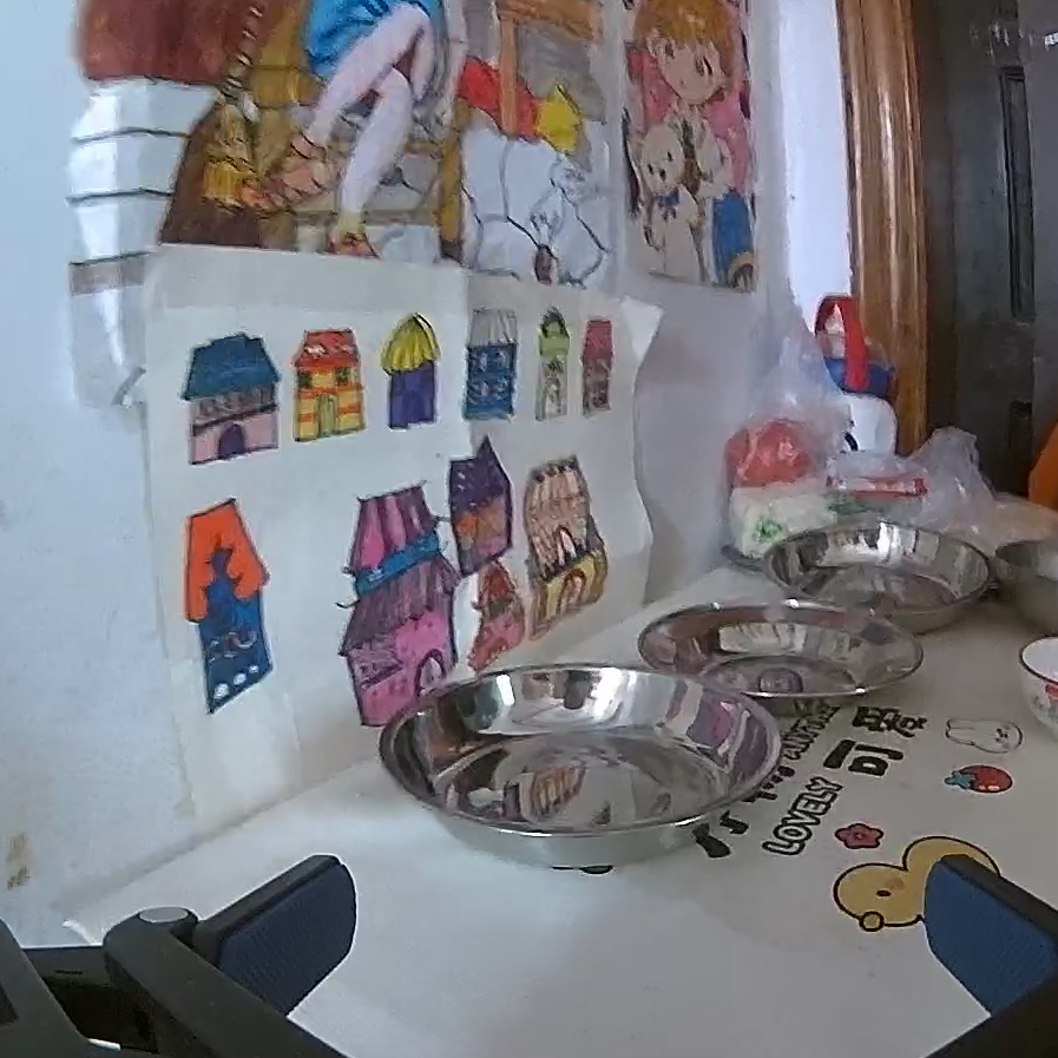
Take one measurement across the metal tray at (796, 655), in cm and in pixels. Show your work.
Actual size ≈ 15.2 cm
Opposite edges: (651, 662), (923, 651)
Apparent size = √((923 - 651)² + (662 - 651)²) = 272 px
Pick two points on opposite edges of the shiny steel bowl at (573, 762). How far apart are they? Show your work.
Actual size ≈ 15.0 cm
Opposite edges: (385, 767), (775, 767)
Apparent size = 775 - 385 = 390 px
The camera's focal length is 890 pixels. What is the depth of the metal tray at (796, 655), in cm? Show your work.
Distance = focal length · actual size / apparent size = 890 · 15.2 / 272 = 49.7 cm
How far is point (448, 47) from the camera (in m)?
0.37
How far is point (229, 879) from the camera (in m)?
0.31
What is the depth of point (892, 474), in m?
0.71
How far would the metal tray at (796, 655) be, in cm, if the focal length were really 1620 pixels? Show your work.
Distance = focal length · actual size / apparent size = 1620 · 15.2 / 272 = 90.5 cm
